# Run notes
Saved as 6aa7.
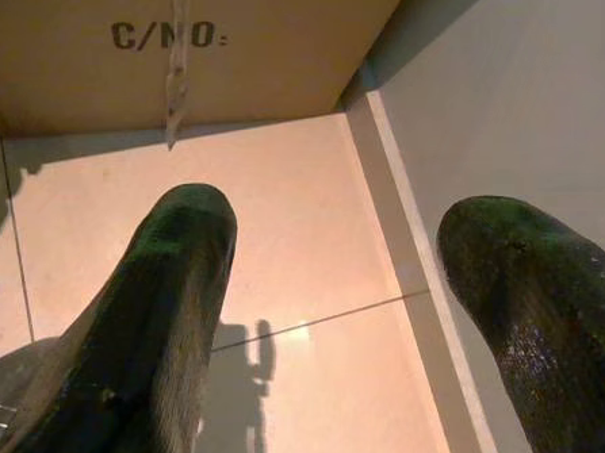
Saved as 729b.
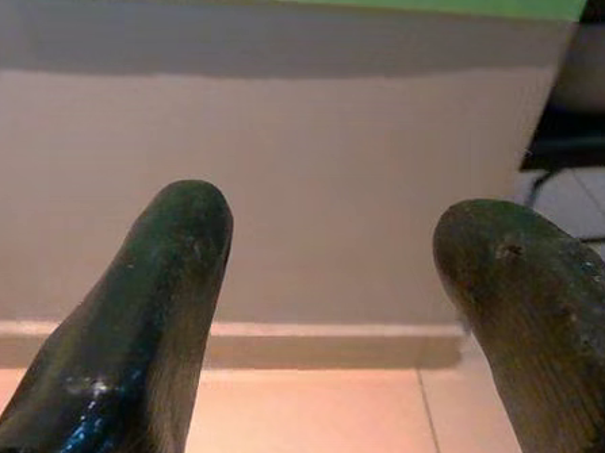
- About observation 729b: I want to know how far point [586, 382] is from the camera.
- I'd say 6.2 cm.
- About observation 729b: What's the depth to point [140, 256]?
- About 7.1 cm.
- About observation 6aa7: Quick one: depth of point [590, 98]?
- Point [590, 98] sits about 42.1 cm away.
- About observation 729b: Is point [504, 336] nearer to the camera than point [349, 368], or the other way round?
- Point [504, 336], it seems.
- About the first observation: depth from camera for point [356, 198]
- Estimated at 80.0 cm.
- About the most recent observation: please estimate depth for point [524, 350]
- Around 7.5 cm.
